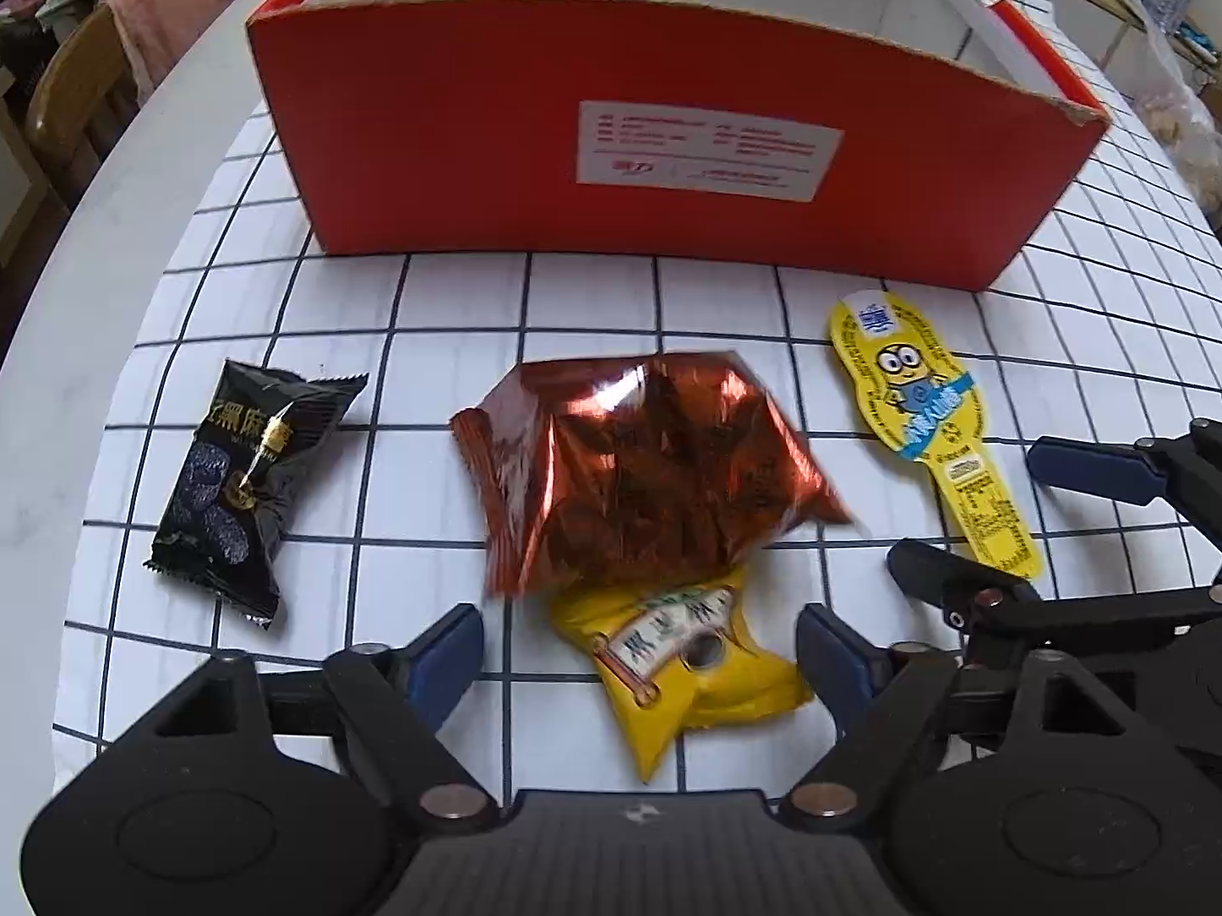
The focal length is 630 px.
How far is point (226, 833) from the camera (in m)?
0.046
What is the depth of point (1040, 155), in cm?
16.6
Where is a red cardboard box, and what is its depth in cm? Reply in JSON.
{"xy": [719, 84], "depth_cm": 15.5}
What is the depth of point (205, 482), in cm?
15.4
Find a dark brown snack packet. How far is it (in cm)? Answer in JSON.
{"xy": [653, 470], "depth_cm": 13.9}
